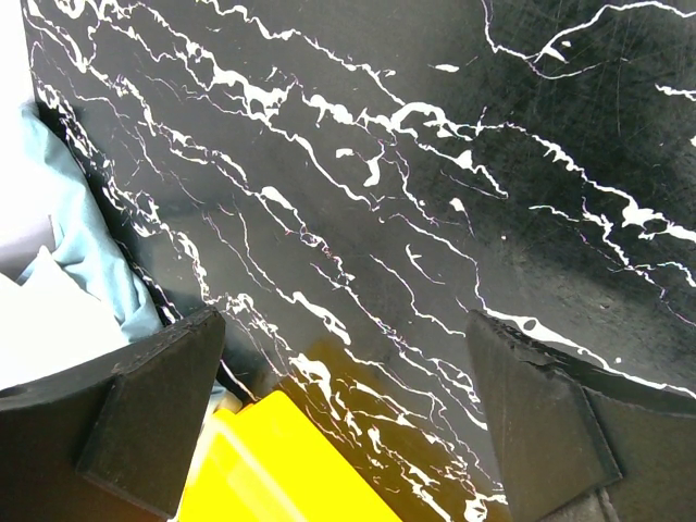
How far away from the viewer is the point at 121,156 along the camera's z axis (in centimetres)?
37.0

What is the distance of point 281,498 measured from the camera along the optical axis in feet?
0.910

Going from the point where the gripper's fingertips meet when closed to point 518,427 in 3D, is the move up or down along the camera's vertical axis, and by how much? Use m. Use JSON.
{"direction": "down", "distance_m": 0.021}

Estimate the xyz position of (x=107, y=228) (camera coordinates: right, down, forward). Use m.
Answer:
(-0.245, -0.036, 0.424)

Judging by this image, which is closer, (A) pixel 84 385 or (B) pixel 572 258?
(A) pixel 84 385

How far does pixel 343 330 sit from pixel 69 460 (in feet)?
0.697

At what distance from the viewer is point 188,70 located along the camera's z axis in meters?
0.278

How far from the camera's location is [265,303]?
0.318 meters

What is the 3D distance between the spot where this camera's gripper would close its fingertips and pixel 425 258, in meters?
0.085

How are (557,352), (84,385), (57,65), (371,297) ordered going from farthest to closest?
1. (57,65)
2. (371,297)
3. (557,352)
4. (84,385)

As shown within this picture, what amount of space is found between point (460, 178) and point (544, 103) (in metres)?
0.046

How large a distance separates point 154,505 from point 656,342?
0.605ft

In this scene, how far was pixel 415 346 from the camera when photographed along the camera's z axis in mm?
245

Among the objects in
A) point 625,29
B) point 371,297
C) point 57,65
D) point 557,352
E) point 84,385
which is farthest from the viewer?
point 57,65

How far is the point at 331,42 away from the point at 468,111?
0.260 ft

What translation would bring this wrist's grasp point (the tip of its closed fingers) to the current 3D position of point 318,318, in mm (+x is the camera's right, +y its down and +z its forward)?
(-19, 17, 138)

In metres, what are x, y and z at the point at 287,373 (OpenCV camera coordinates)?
(-0.049, 0.086, 0.335)

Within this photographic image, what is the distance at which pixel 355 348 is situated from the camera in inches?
10.89

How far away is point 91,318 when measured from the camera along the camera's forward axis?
18.15 inches

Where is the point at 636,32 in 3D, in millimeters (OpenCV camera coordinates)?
(95, -77, 139)

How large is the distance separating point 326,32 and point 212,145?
121 mm

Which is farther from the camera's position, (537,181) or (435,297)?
(435,297)

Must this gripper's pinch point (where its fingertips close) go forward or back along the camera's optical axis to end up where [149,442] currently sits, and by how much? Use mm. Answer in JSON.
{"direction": "back", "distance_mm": 53}

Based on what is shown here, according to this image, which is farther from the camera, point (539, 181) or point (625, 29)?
point (539, 181)

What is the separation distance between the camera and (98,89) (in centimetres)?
35.5

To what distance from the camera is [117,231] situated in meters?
0.426

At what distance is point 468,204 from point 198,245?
234 mm
